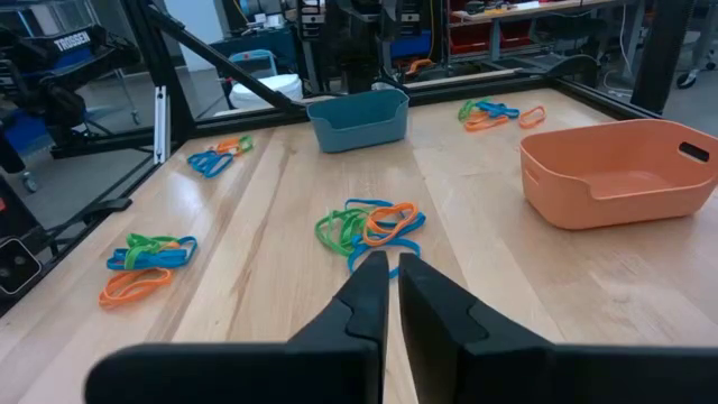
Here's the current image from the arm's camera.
Q: Measure the sideways offset of the blue basket at (367, 128) from the jaws. Report lengths in centimetres.
A: 0.1 centimeters left.
Q: Looking at the image, how far left or right of the fingertips is the orange basket at (626, 172) (centimetres)?
A: 27.0 centimeters right.
Q: How far ahead of your fingertips is the orange basket at (626, 172), counting only the way the gripper faces (centimetres)?
A: 27.2 centimeters.
Q: what's the forward distance to the blue basket at (367, 128) from the fingertips along the gripper's pointing direction
Report lengths in centimetres.
A: 44.5 centimeters.
